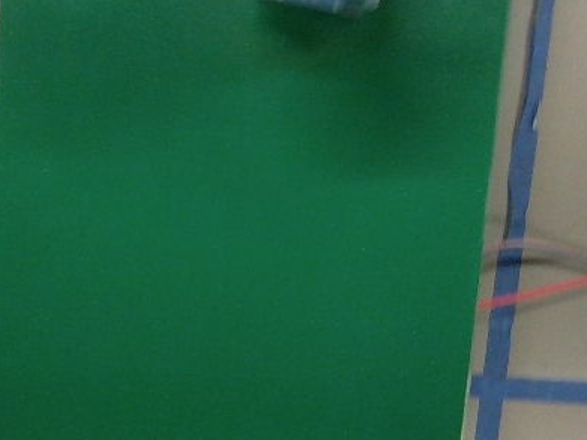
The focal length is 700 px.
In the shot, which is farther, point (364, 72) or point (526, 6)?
point (526, 6)

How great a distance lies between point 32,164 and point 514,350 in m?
0.20

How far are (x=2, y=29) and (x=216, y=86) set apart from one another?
0.204ft

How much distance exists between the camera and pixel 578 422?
0.974ft

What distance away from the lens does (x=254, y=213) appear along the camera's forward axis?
0.675 feet

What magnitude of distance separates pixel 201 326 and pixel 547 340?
159 millimetres

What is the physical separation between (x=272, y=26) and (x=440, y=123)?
0.06m

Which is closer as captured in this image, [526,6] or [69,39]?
[69,39]

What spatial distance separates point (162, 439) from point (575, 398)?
0.594 ft

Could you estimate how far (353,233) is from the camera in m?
0.21

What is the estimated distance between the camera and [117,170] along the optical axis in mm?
200

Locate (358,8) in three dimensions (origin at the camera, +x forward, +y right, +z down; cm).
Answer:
(20.0, 1.8, -5.9)

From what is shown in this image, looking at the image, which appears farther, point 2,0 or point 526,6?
point 526,6

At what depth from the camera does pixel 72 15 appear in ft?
0.64

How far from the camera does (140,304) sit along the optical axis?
0.666 feet

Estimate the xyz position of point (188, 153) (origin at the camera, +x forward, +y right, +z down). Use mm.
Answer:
(202, -31, -19)

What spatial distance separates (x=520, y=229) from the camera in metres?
0.29

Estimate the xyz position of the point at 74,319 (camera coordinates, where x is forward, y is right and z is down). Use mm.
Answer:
(201, -64, 29)

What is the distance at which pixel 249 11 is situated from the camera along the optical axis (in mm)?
202

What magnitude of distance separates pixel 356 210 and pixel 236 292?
43mm

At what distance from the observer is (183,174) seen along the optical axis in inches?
7.97
